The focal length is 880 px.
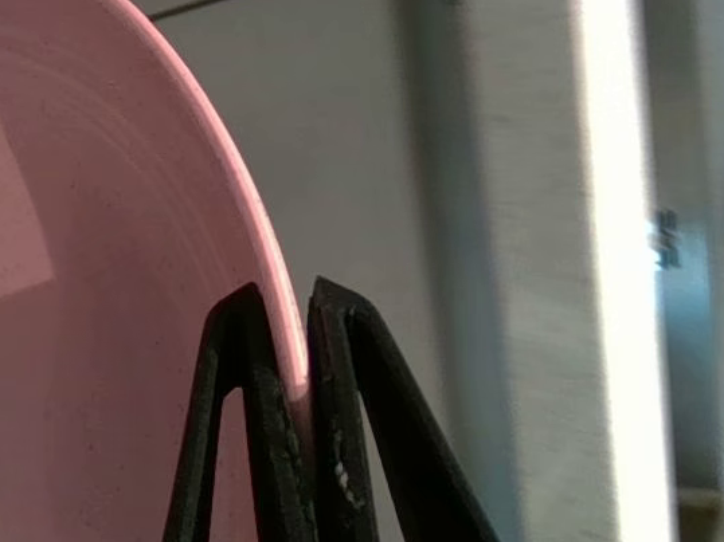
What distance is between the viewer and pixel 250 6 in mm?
362

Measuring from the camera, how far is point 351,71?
34.9cm

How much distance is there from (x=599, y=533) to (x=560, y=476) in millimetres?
28

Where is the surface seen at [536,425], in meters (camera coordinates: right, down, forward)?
(0.066, 0.060, 0.344)

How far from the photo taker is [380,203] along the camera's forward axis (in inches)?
13.92

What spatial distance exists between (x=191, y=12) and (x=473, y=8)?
0.407 feet

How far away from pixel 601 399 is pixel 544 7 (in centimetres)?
14.1

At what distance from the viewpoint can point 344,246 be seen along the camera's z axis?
36.4 centimetres

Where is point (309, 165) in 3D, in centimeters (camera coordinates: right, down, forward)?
(-2.3, -4.3, 36.5)

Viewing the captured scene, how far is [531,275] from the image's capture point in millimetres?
331

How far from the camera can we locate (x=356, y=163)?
0.35 m

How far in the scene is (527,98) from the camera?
318 mm

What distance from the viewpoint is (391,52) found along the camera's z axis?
1.116 ft

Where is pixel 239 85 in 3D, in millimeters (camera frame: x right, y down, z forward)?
(-53, -78, 372)

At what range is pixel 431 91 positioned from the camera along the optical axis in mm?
335
